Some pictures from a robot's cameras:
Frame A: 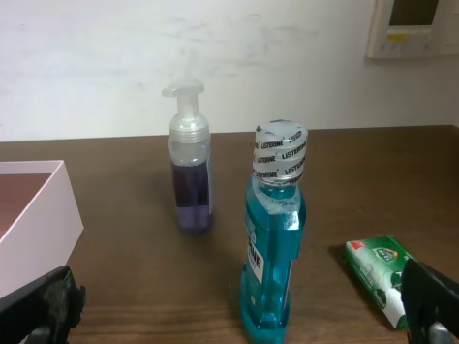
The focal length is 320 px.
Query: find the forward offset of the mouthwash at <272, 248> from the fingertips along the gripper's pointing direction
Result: 9 centimeters
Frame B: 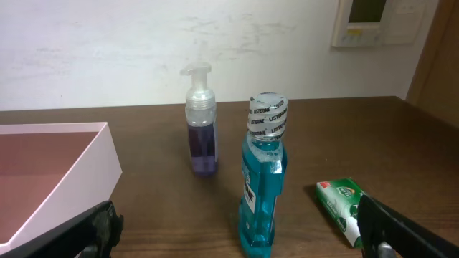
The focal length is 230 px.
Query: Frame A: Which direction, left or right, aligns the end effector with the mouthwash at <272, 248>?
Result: Right
